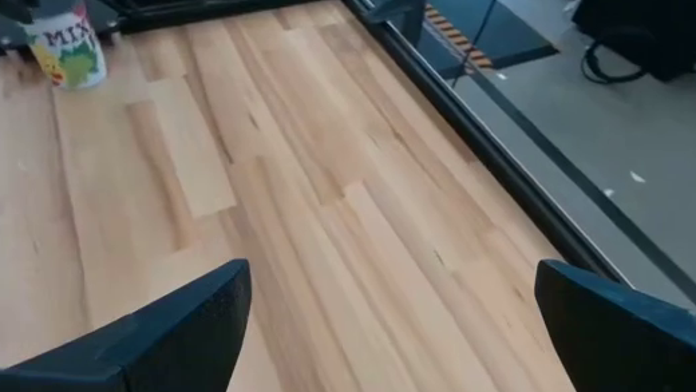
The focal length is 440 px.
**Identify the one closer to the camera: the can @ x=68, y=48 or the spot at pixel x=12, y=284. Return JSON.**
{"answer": "spot at pixel x=12, y=284"}

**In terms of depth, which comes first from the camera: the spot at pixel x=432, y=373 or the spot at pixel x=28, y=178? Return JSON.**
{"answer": "spot at pixel x=432, y=373"}

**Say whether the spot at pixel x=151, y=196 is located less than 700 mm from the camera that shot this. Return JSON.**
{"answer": true}

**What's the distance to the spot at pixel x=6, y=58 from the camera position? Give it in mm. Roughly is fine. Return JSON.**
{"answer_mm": 505}

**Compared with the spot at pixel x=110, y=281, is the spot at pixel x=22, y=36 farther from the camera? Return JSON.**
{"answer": true}

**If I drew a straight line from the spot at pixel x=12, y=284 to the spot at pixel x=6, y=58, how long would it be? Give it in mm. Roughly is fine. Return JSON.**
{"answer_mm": 307}

